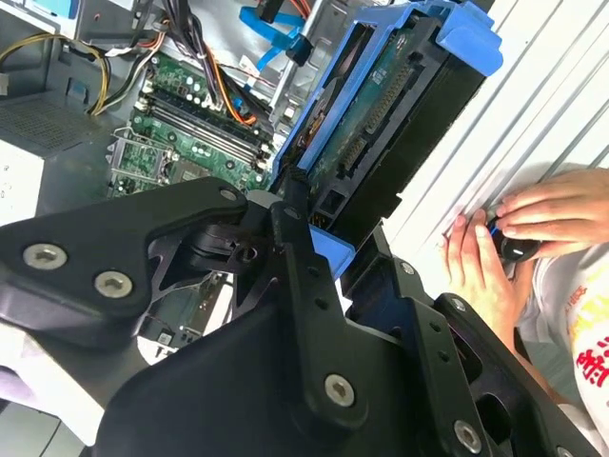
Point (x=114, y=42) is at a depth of 31.8 centimeters.
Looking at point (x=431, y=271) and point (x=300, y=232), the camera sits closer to point (x=300, y=232).
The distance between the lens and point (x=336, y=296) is 8.6 centimeters.
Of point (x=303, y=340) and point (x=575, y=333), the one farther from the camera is point (x=575, y=333).
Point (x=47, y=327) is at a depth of 6.3 centimeters.
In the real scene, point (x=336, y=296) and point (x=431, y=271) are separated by 48.3 centimeters, point to point.
